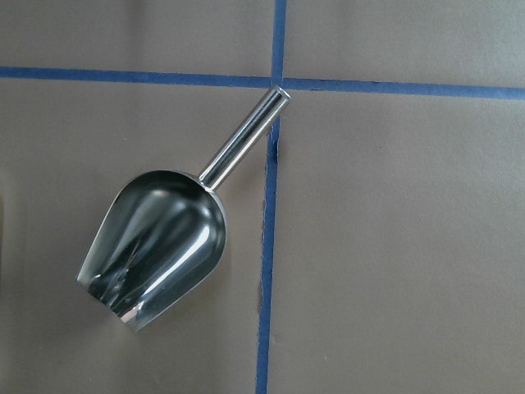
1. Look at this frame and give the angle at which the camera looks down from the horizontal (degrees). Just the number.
89
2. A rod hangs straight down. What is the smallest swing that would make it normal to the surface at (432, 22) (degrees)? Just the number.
0
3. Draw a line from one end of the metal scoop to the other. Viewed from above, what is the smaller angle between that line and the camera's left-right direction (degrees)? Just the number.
50
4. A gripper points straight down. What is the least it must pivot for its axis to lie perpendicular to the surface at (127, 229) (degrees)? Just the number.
8
